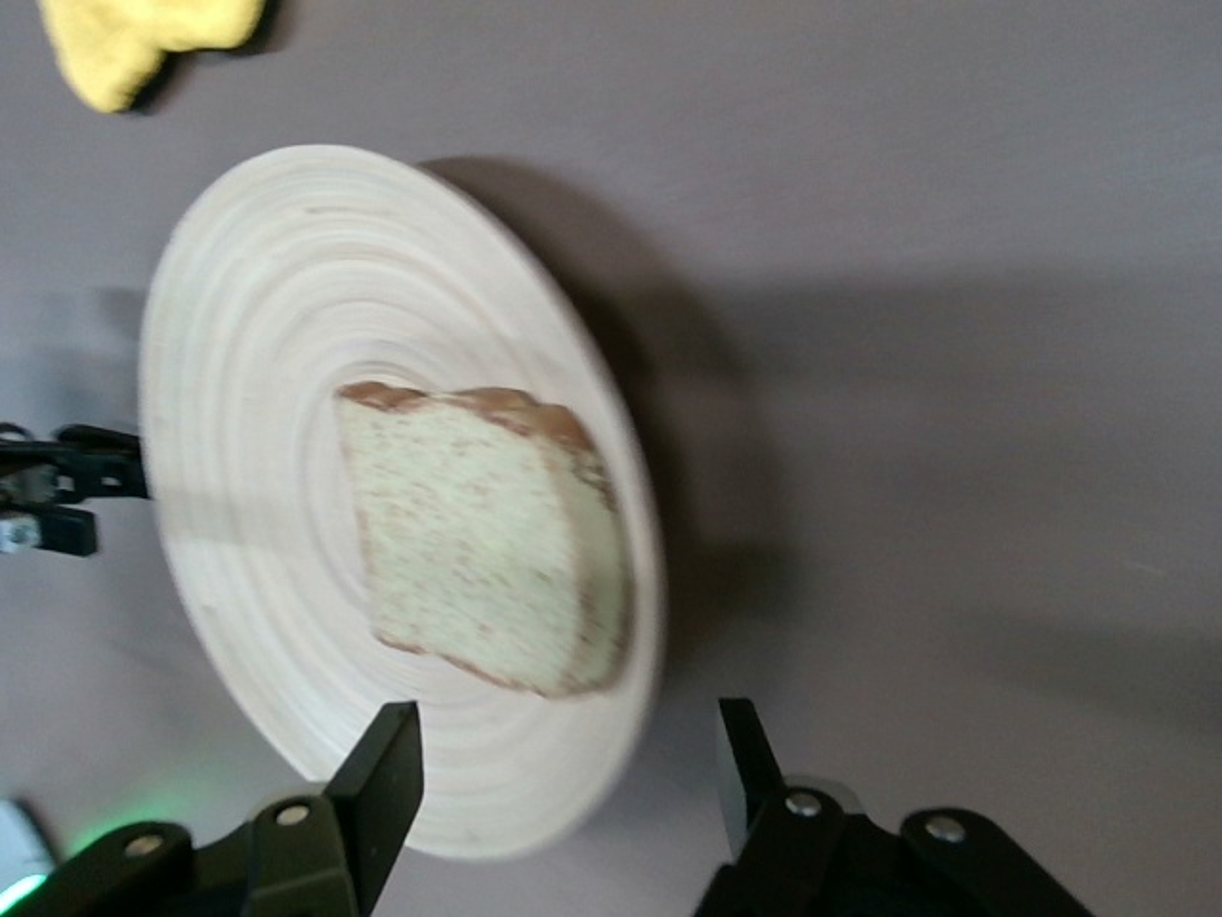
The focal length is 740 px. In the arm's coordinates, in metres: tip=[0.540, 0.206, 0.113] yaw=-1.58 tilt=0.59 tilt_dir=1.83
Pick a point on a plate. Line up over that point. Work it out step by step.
Plate: pixel (325, 268)
Where the gripper would land: (762, 558)
Error right in the image ≈ -0.181 m
Error up in the image ≈ 0.099 m
Image right, in the arm's axes = (cos(yaw), sin(yaw)) = (cos(-1.58), sin(-1.58)) = (-0.009, -1.000)
Image up, in the arm's axes = (-sin(yaw), cos(yaw)) = (1.000, -0.009)
Move = error right × image right + error up × image up = -0.181 × (-0.009, -1.000) + 0.099 × (1.000, -0.009) = (0.101, 0.180) m
Target = tip + move = (0.540, 0.206) + (0.101, 0.180) = (0.641, 0.386) m
Distance to move = √(0.101² + 0.180²) = 0.206 m
Lined up before the move (within 0.02 m)? 0.206 ≥ 0.02, so no
